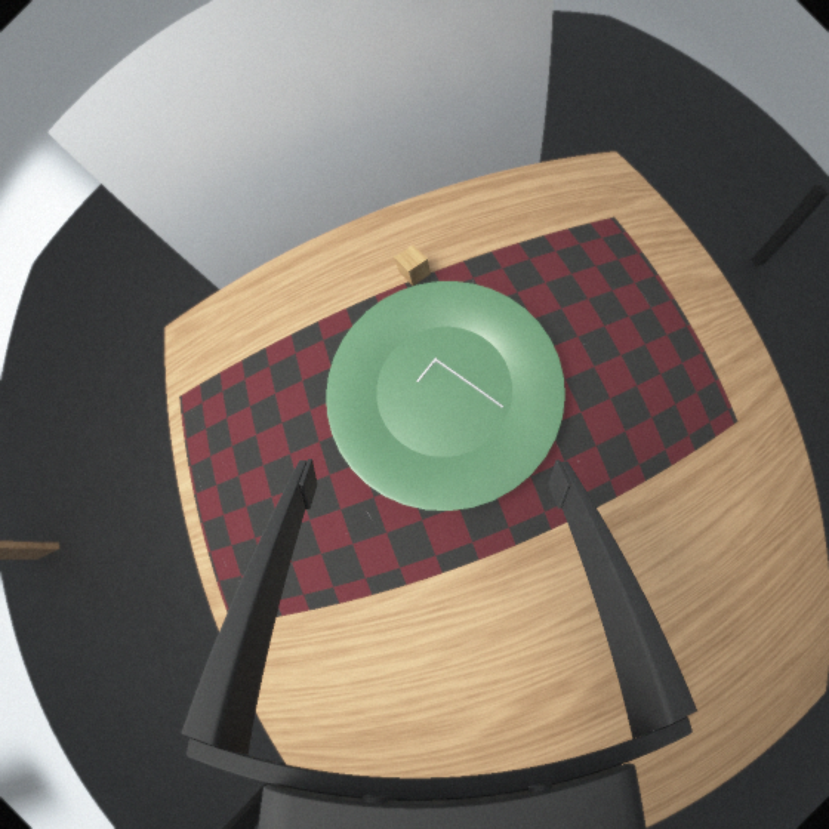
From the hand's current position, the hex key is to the right.
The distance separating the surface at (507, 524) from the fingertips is 8.0 inches.
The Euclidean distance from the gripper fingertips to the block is 11.3 inches.
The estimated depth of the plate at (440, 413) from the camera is 13.7 inches.
